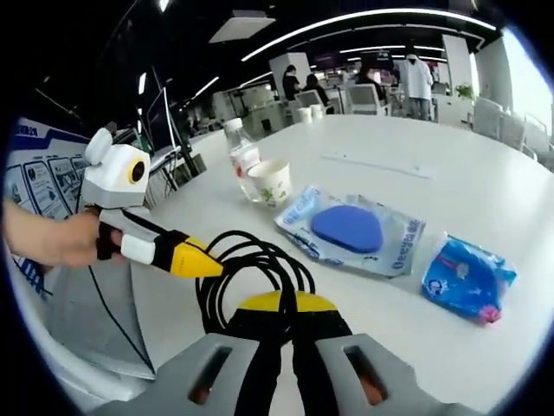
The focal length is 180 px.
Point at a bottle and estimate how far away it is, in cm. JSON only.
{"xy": [243, 149], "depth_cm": 32.0}
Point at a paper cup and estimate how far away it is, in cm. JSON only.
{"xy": [270, 175], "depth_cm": 28.7}
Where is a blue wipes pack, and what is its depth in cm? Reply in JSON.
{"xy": [352, 231], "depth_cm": 23.9}
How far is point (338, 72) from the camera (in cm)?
262.2
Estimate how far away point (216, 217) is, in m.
0.38
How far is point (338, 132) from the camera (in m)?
0.65
